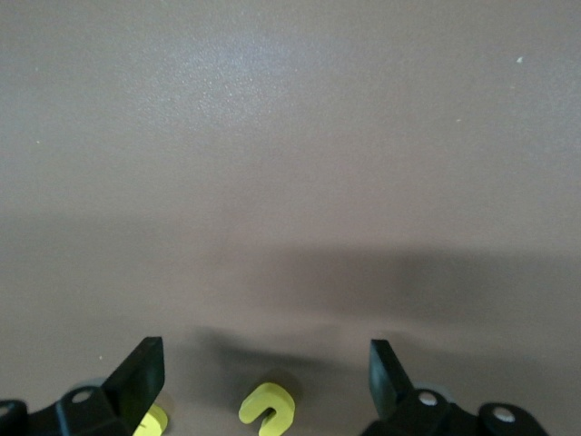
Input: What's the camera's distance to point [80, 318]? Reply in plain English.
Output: Looks like 18.7 cm.
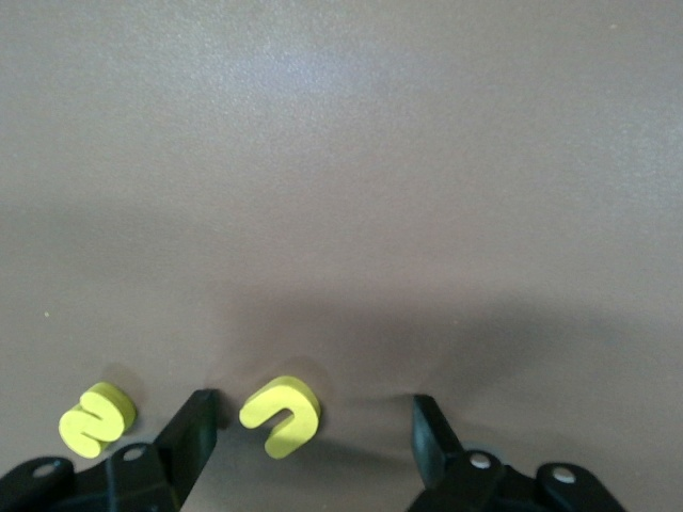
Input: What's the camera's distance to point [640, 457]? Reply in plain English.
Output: Looks like 14.5 cm.
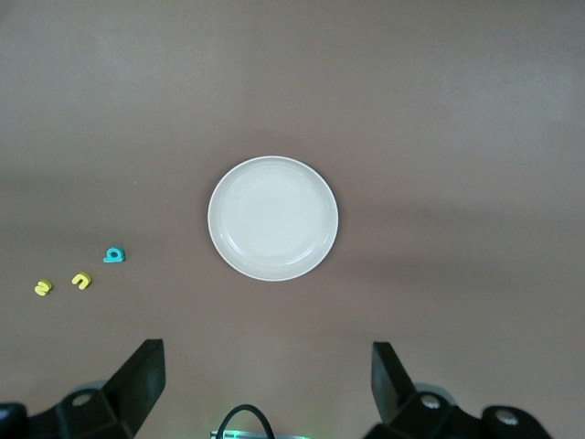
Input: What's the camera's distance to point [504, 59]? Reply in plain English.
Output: Looks like 50.0 cm.
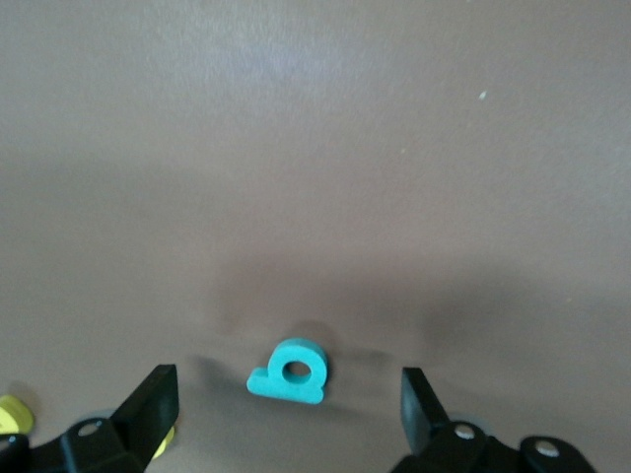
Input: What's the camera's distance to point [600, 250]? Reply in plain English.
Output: Looks like 14.2 cm.
